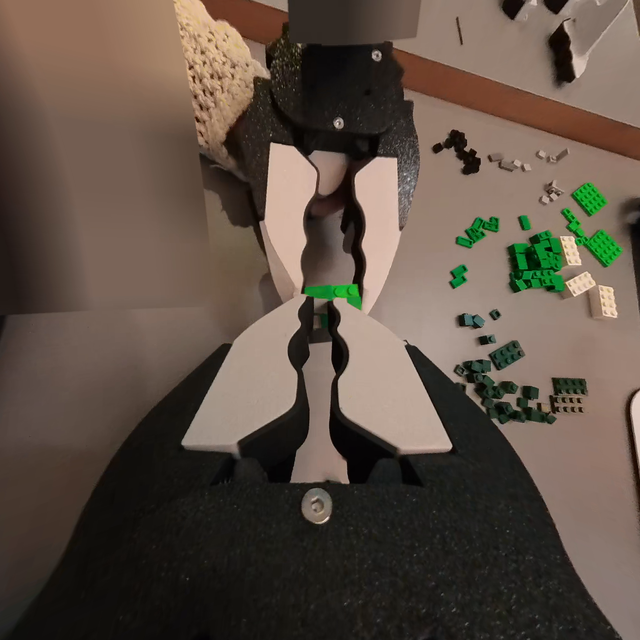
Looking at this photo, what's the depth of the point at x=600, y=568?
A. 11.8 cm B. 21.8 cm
B
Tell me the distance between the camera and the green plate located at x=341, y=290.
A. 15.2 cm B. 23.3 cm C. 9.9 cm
A
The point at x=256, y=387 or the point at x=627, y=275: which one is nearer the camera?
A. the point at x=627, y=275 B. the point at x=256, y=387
B
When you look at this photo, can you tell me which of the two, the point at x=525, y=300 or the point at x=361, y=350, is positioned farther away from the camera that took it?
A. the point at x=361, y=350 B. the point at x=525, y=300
B
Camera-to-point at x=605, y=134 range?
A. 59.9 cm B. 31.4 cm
B
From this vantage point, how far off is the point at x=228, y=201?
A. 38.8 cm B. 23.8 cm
B
